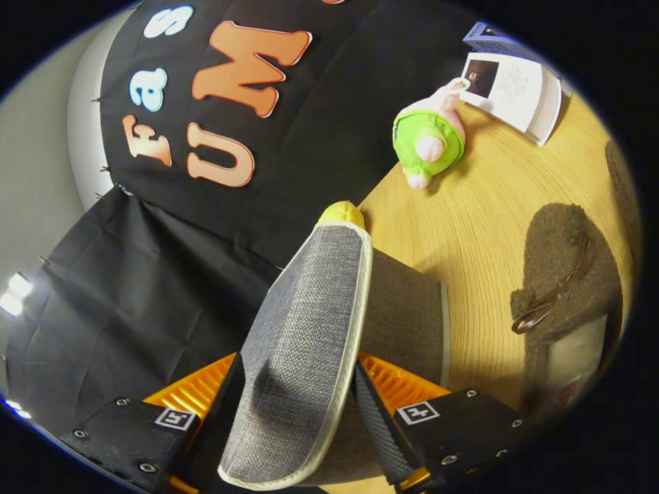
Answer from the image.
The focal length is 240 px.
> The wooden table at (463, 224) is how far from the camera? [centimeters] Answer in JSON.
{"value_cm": 28.0}
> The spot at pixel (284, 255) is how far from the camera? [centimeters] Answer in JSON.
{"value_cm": 108.1}
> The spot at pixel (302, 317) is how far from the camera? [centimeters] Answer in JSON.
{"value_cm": 13.1}
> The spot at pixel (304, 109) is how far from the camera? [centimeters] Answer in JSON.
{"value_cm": 55.6}
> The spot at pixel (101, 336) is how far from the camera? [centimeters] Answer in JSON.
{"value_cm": 55.9}
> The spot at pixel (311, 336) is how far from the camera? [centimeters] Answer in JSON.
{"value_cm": 12.2}
